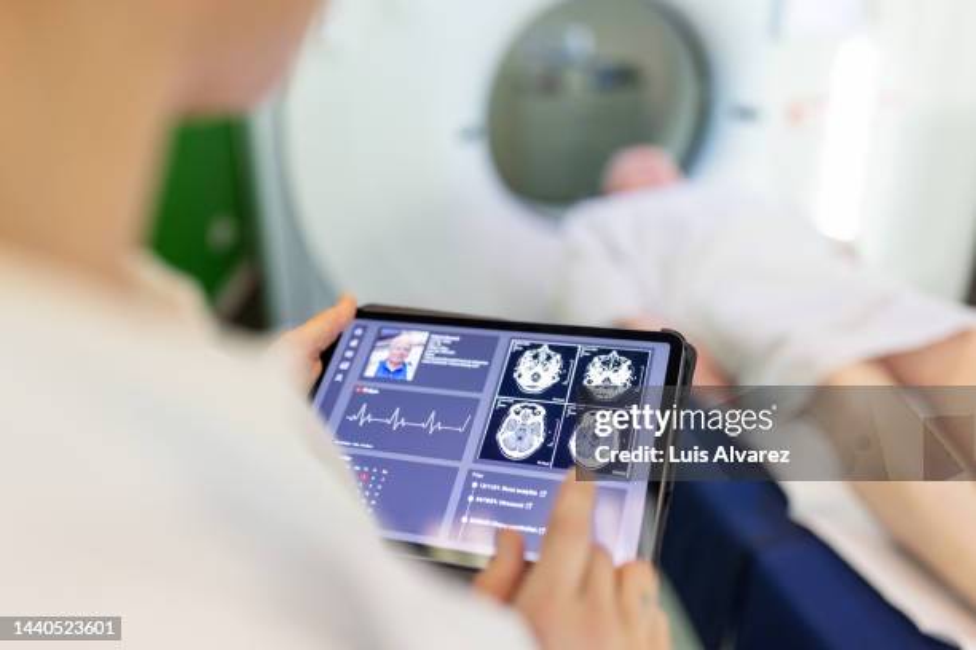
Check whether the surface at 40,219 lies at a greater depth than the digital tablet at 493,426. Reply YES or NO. NO.
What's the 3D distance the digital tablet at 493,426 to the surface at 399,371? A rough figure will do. Around 9 centimetres.
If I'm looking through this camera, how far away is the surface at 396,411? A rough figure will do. The depth is 95 centimetres.
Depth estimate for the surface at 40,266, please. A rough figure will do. Roughly 58 centimetres from the viewpoint.
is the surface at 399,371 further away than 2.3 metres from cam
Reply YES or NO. NO.
